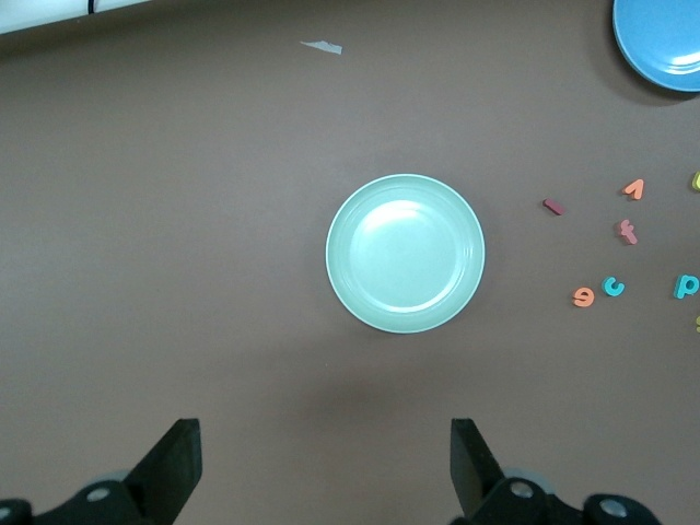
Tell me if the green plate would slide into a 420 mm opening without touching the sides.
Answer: Yes.
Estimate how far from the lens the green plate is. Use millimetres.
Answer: Roughly 542 mm.
